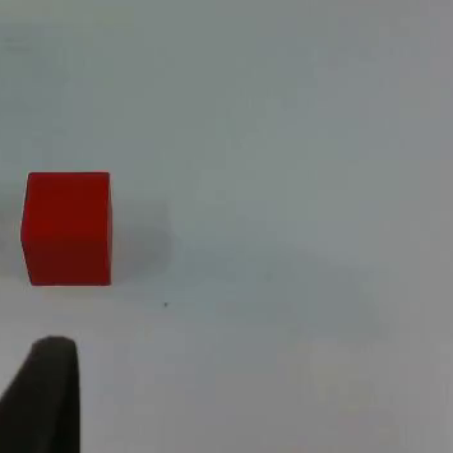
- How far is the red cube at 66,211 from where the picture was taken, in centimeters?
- ~42.4 centimeters
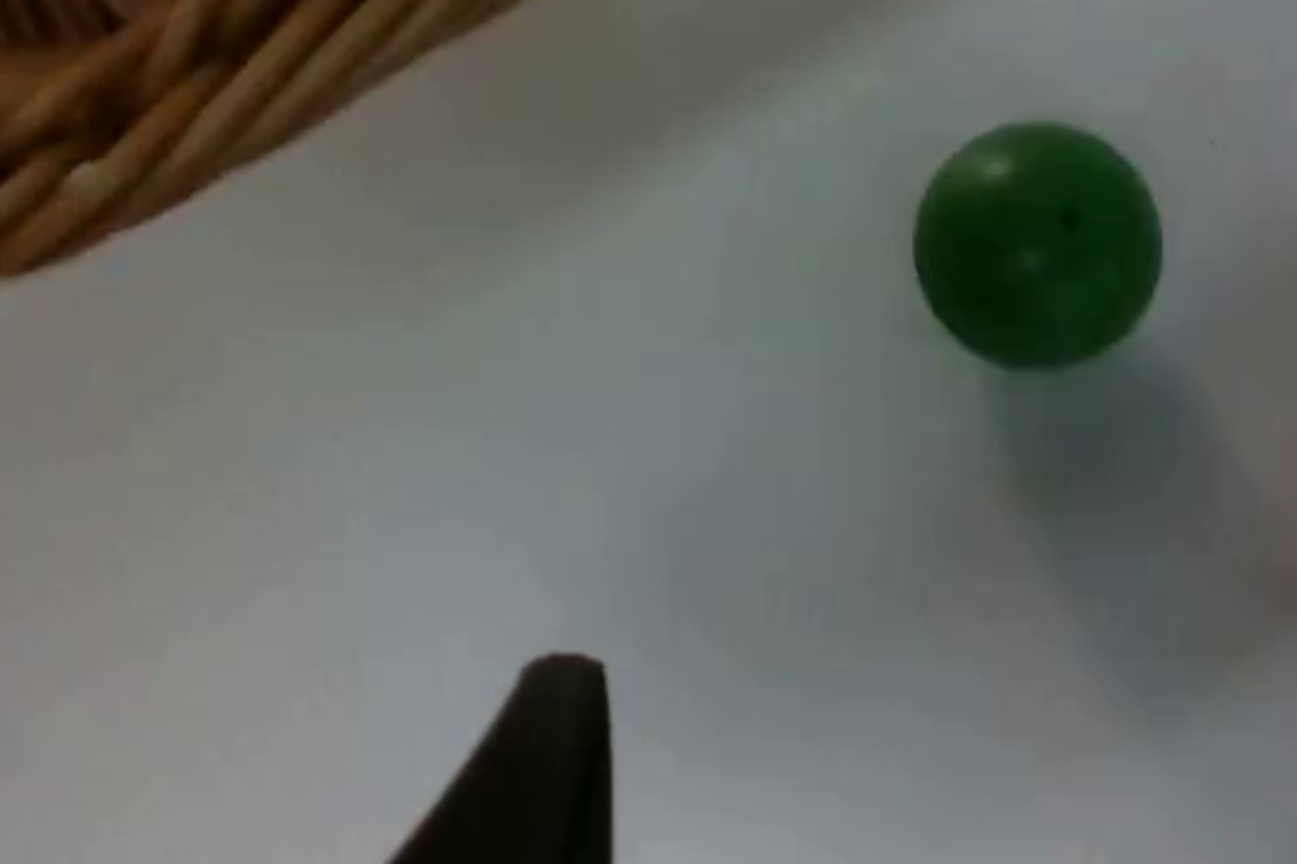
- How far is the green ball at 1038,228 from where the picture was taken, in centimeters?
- ~25.0 centimeters
